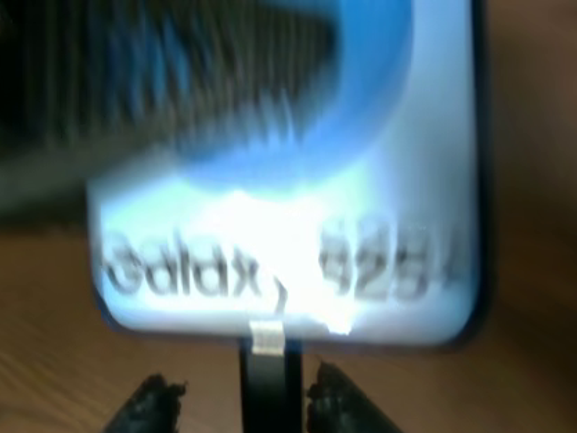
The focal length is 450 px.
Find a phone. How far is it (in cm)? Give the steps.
Position in the image: (296, 233)
Endpoints: (104, 173), (487, 173)
Apparent size = 487 − 104 = 383 px
Real size ≈ 6.5 cm
Distance = focal length × real size / apparent size = 450 × 6.5 / 383 = 7.6 cm
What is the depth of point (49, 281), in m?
0.369
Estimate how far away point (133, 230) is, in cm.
8.3
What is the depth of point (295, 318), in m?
0.078
